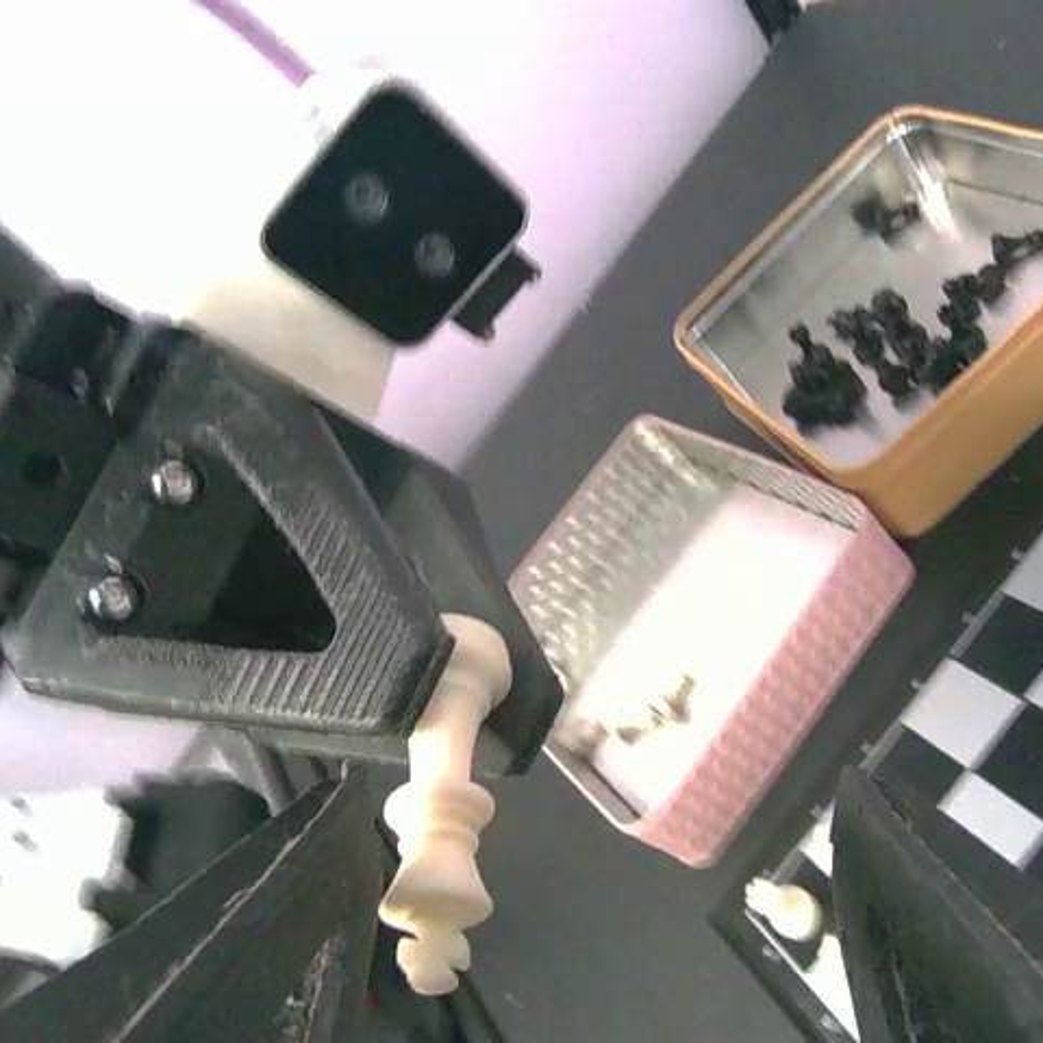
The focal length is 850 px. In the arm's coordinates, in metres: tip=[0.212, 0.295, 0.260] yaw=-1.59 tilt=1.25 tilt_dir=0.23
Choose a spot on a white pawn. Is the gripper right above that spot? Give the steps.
White pawn: at (442, 809)
Spot straight below the gripper: right of the picture
Error right in the picture ≈ -0.013 m
Error up in the picture ≈ 0.000 m
Picture right, in the arm's axes = (cos(yaw), sin(yaw)) = (cos(-1.59), sin(-1.59)) = (-0.019, -1.000)
Picture up, in the arm's axes = (-sin(yaw), cos(yaw)) = (1.000, -0.019)
Move = error right × picture right + error up × picture up = -0.013 × (-0.019, -1.000) + 0.000 × (1.000, -0.019) = (0.000, 0.013) m
New position = tip + move = (0.212, 0.295) + (0.000, 0.013) = (0.212, 0.308) m
Distance to move = √(0.000² + 0.013²) = 0.013 m
Lined up (within 0.02 m)? 0.013 < 0.02, so yes
